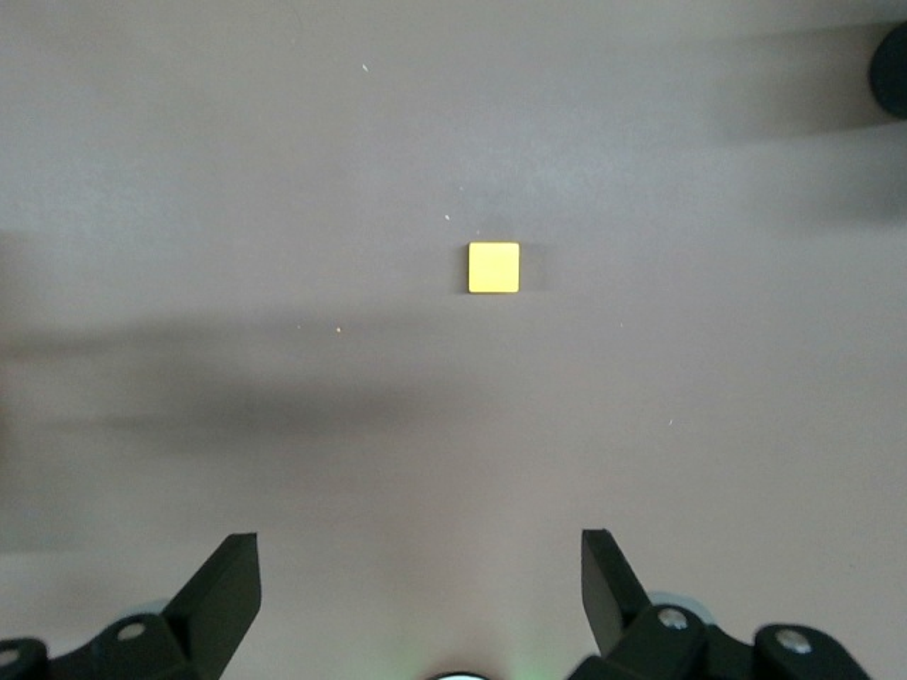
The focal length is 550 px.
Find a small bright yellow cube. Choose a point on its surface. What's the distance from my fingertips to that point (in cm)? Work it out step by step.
Where the fingertips would meet: at (420, 541), depth ≈ 16.4 cm
Small bright yellow cube: at (492, 261), depth ≈ 54.8 cm
Ahead = object depth - fingertip depth = 54.8 - 16.4 = 38.4 cm
Right of the fingertips ≈ 4.6 cm
Down from the fingertips ≈ -14.0 cm
Total distance = √(ahead² + right² + down²) = √(38.4² + 4.6² + (-14.0)²) = 41.1 cm
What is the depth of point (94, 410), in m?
0.639
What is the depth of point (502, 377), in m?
0.620
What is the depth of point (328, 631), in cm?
69.1
